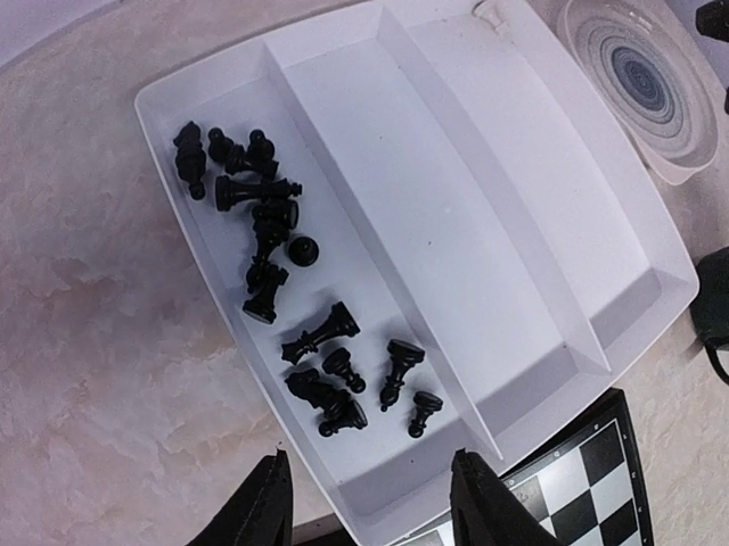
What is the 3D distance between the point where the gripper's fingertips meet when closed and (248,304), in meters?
0.12

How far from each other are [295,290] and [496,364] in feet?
0.39

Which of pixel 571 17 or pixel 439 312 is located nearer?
pixel 439 312

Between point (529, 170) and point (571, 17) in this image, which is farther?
point (571, 17)

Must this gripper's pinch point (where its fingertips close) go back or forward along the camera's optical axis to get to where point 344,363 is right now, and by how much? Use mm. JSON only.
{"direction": "forward", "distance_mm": 102}

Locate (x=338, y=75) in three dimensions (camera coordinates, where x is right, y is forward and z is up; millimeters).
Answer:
(-17, 232, 125)

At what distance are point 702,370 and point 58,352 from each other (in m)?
0.46

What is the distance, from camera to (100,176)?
20.4 cm

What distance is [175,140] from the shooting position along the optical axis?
207 millimetres

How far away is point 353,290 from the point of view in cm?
21.1

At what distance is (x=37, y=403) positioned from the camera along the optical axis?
0.18m

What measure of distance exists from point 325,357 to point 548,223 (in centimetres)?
15.9

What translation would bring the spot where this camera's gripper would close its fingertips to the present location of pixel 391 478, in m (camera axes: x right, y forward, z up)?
(0.013, 0.103, -0.059)

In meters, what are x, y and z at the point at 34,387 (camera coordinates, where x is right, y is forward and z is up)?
(-0.198, 0.178, -0.068)

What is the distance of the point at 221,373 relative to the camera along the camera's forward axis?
197 millimetres

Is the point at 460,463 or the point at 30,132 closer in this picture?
the point at 460,463

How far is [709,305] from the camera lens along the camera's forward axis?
224 mm

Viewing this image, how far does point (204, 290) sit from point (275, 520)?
14.8 cm

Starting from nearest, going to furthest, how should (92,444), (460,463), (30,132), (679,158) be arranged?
(460,463) → (92,444) → (30,132) → (679,158)

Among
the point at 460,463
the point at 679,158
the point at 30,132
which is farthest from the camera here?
the point at 679,158

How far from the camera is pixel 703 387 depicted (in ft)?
0.77

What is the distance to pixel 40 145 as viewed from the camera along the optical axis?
7.93 inches

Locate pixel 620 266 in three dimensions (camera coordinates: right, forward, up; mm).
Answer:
(175, 238, 5)

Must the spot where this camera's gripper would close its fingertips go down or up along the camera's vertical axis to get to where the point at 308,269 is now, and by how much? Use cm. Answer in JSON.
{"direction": "up", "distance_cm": 5.3}

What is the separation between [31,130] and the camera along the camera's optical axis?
202 mm

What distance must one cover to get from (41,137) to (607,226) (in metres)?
0.40

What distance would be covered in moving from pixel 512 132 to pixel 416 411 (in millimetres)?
184
